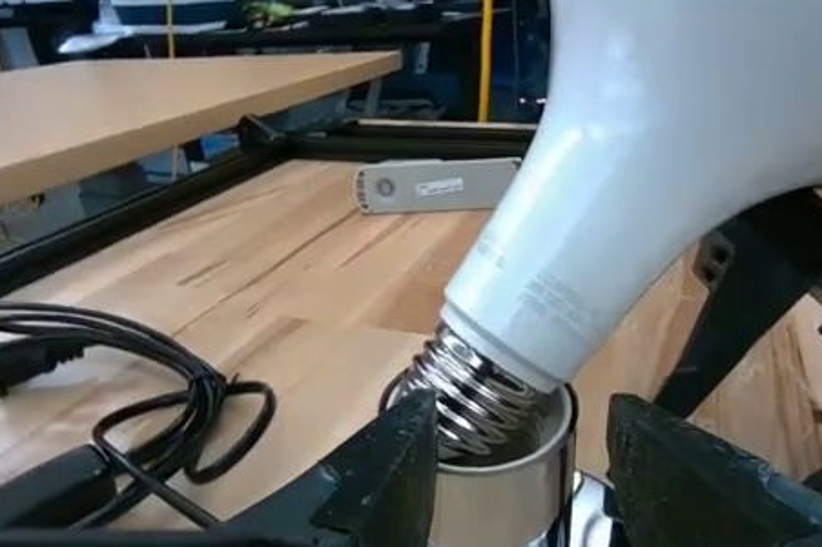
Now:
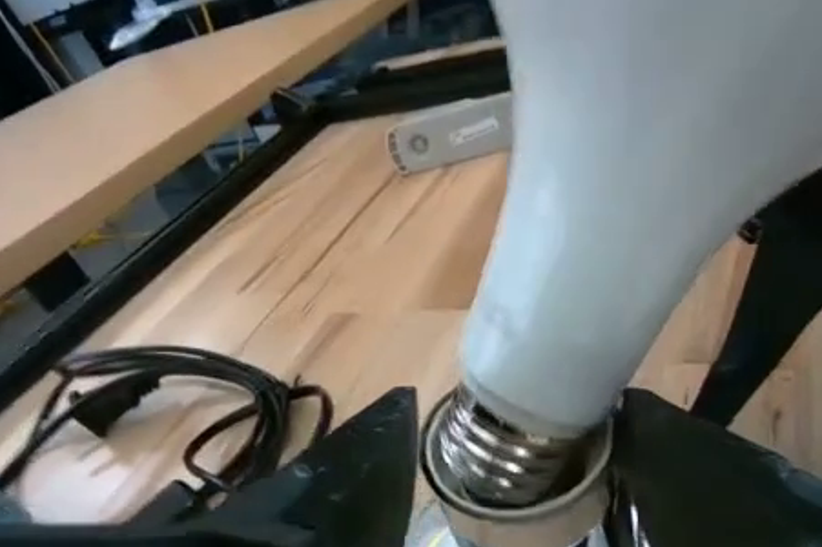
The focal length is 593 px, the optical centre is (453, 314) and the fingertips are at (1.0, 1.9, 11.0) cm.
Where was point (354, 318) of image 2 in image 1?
[304, 324]
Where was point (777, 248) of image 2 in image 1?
[749, 261]
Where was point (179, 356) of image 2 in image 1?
[114, 327]
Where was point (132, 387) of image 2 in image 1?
[49, 351]
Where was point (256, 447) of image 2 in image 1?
[179, 433]
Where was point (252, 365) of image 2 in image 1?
[191, 352]
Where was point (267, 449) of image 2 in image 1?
[191, 436]
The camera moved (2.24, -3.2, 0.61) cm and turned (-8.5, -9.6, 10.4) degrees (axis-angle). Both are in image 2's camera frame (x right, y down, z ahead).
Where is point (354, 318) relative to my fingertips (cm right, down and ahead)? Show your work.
Match in image 1: (304, 324)
Lens distortion: small
Corrected for the turn = (304, 324) rotated by (8.5, 9.6, -10.4) degrees = (402, 254)
Shift in y = 254 − 318 = -64 px
Pixels from centre = 254 − 314 = -60 px
Depth = (focal length × move down − pixels from centre × move ahead) ÷ shift = (593 × (-3.2) − (-60) × 0.61) ÷ (-64) = (-1897.6 − (-36.6)) ÷ (-64) = -1861 ÷ (-64) = 29.1 cm
Right of the camera = (x − centre x) × depth ÷ focal length = (354 − 453) × 29.1 ÷ 593 = -4.9 cm
Down from the camera = (y − centre y) × depth ÷ focal length = (318 − 314) × 29.1 ÷ 593 = 0.2 cm
From the fingertips = (right, down, depth) − fingertips = (-4.9, 0.2, 29.1) − (1.0, 1.9, 11.0) = (-5.9, -1.7, 18.1) cm
If I closed now, would that point be between the fingertips? no
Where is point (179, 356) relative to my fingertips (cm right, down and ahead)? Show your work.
Match in image 1: (114, 327)
Lens distortion: small
Corrected for the turn = (114, 327) rotated by (8.5, 9.6, -10.4) degrees = (234, 289)
Shift in y = 289 − 356 = -67 px
Pixels from centre = 289 − 314 = -25 px
Depth = (focal length × move down − pixels from centre × move ahead) ÷ shift = (593 × (-3.2) − (-25) × 0.61) ÷ (-67) = (-1897.6 − (-15.25)) ÷ (-67) = -1882.35 ÷ (-67) = 28.1 cm
Right of the camera = (x − centre x) × depth ÷ focal length = (179 − 453) × 28.1 ÷ 593 = -13.0 cm
Down from the camera = (y − centre y) × depth ÷ focal length = (356 − 314) × 28.1 ÷ 593 = 2.0 cm
From the fingertips = (right, down, depth) − fingertips = (-13.0, 2.0, 28.1) − (1.0, 1.9, 11.0) = (-14.0, 0.1, 17.1) cm
If I closed now, would that point be between the fingertips? no
